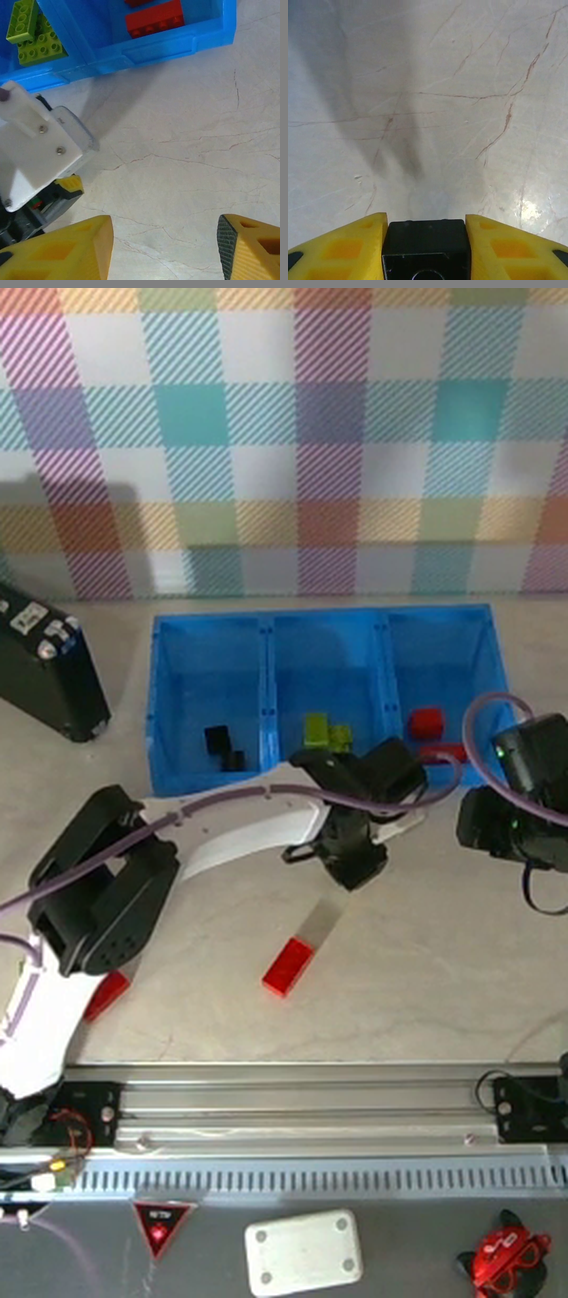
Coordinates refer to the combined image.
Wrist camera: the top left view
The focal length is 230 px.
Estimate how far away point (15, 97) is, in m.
0.146
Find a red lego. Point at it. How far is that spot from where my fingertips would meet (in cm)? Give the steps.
Where the fingertips would meet: at (165, 227), depth ≈ 9.3 cm
Red lego: at (154, 17), depth ≈ 24.9 cm
Forward = object depth − fingertip depth = 24.9 − 9.3 = 15.6 cm
Right of the fingertips ≈ -0.9 cm
Down from the fingertips ≈ -16.9 cm
Distance = √(forward² + right² + down²) = √(15.6² + (-0.9)² + (-16.9)²) = 23.0 cm
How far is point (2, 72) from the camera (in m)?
0.303
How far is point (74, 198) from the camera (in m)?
0.215
